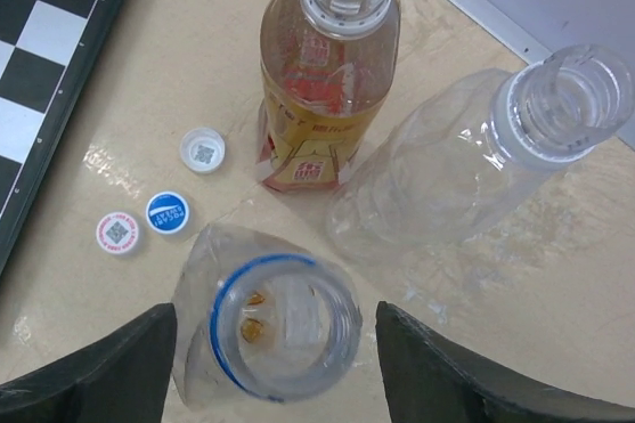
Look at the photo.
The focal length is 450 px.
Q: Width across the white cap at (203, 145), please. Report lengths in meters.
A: Approx. 0.031 meters
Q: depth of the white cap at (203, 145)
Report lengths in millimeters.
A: Approx. 307 millimeters
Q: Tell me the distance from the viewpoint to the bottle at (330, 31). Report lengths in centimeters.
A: Approx. 15.6 centimeters
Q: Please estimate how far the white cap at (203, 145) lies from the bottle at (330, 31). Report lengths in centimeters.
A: Approx. 16.6 centimeters
